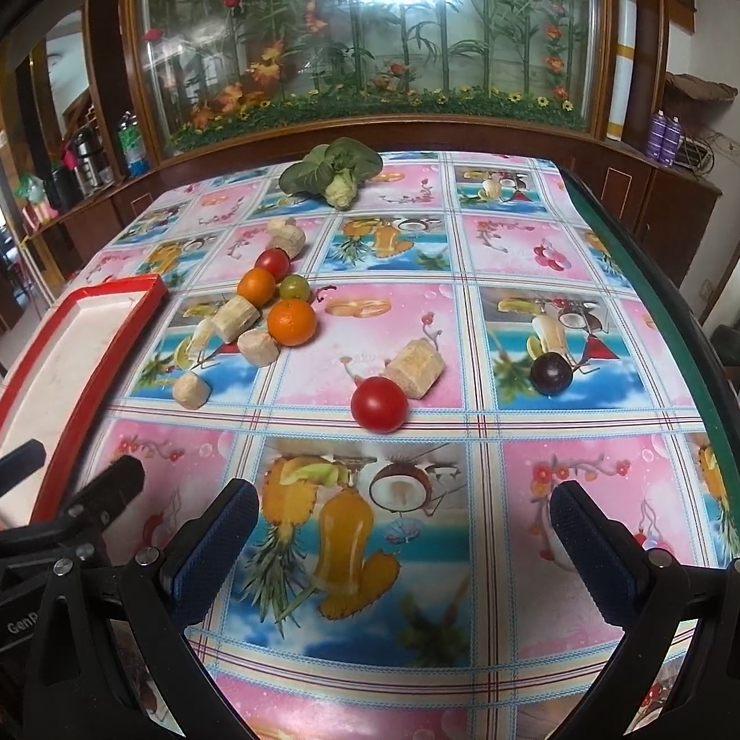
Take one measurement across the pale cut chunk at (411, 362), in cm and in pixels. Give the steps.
Real size ≈ 2.8 cm
Endpoints: (399, 351), (434, 383)
Size in the image = √((434 - 399)² + (383 - 351)²) = 47 px
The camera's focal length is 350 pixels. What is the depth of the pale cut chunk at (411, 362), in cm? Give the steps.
Distance = focal length × real size / size in the image = 350 × 2.8 / 47 = 20.9 cm
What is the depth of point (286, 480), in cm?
18.4
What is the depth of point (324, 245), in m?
0.340
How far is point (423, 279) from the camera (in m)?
0.294
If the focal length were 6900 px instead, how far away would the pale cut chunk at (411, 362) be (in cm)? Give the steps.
Distance = focal length × real size / size in the image = 6900 × 2.8 / 47 = 411.1 cm
